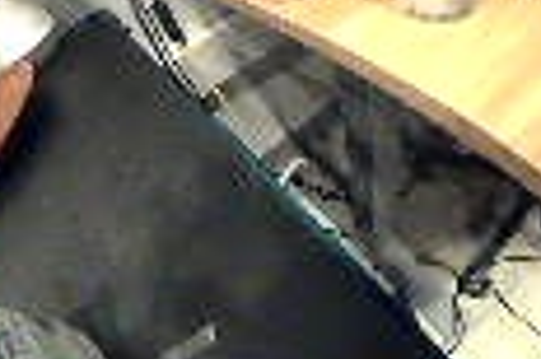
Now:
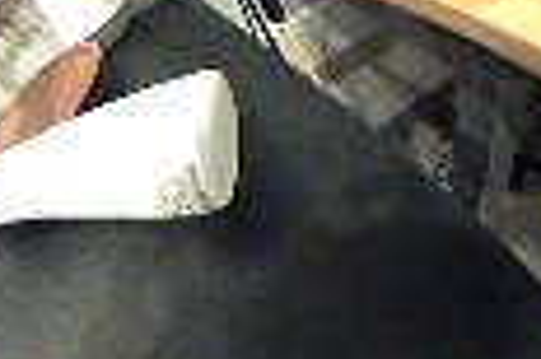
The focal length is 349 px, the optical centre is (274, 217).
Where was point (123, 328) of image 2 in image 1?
[49, 283]
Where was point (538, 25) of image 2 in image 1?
[372, 40]
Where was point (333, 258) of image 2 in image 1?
[185, 220]
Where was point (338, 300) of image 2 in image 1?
[185, 246]
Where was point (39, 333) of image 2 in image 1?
out of view
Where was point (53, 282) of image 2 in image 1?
out of view
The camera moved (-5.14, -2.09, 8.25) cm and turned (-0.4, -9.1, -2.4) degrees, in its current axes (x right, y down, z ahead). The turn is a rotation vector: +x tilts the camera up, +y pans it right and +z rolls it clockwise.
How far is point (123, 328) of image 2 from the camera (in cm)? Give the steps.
In image 1: (49, 283)
Lens distortion: too large to triangulate
Depth ≈ 19.0 cm
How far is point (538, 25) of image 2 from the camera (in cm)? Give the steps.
In image 1: (372, 40)
Lens distortion: too large to triangulate
Depth ≈ 19.7 cm
